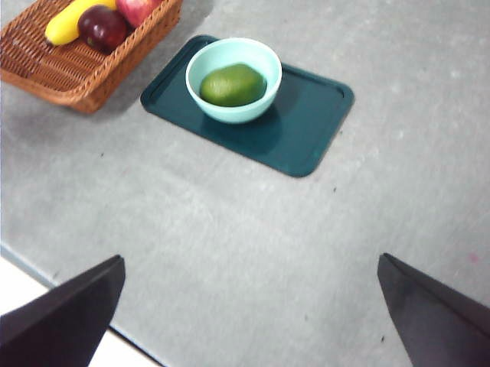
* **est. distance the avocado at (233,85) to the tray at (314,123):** 11.8 cm
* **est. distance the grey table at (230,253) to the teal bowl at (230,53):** 26.4 cm
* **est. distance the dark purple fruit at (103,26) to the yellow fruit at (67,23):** 6.8 cm
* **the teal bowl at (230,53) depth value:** 46.4 cm
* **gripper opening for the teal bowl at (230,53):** 11.7 cm
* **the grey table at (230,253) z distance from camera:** 38.4 cm
